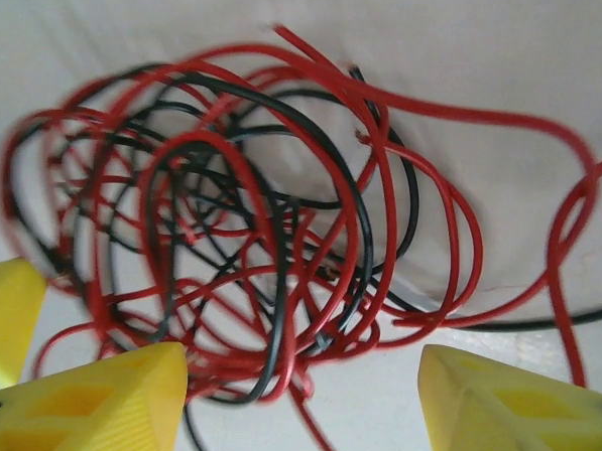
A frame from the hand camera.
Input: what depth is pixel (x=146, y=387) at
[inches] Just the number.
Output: 2.9
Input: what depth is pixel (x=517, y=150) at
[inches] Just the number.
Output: 5.3
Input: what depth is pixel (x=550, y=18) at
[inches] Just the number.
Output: 4.8
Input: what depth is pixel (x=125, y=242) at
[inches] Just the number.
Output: 8.9
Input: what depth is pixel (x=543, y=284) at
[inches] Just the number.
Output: 5.5
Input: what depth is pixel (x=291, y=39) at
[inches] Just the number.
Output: 6.1
